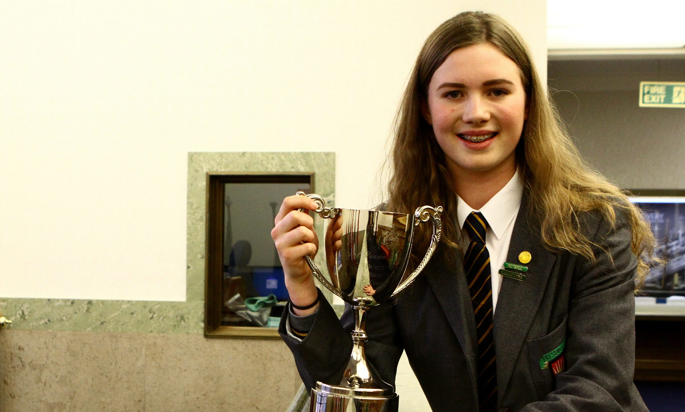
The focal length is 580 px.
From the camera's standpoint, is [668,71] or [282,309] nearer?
[282,309]

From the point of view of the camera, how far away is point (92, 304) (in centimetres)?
365

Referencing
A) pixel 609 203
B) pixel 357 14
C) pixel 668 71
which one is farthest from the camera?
pixel 668 71

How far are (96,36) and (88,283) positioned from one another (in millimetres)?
1557

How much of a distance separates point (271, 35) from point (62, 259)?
1.93 m

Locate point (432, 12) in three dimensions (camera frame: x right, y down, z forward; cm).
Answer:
(53, -114, 345)

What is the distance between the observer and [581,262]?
1.05 metres

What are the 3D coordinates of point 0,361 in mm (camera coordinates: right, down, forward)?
(-2179, 994, 3723)

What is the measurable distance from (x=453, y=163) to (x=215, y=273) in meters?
2.74

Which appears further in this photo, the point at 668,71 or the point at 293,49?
the point at 668,71

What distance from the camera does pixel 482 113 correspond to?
3.44ft

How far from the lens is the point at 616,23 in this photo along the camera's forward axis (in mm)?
4215

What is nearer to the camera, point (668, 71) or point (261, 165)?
point (261, 165)

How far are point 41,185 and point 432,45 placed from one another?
10.9 ft

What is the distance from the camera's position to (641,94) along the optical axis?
4.81 m

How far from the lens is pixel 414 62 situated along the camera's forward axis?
331 centimetres

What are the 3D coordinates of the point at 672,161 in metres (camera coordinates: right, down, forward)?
(2.67, -0.36, 4.73)

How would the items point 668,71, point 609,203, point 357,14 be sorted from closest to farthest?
point 609,203 → point 357,14 → point 668,71

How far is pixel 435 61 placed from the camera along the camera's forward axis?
115cm

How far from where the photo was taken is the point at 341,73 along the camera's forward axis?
3512 millimetres

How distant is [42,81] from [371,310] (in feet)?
11.0

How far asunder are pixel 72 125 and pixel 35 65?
0.46 metres

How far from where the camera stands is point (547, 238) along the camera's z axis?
106 centimetres
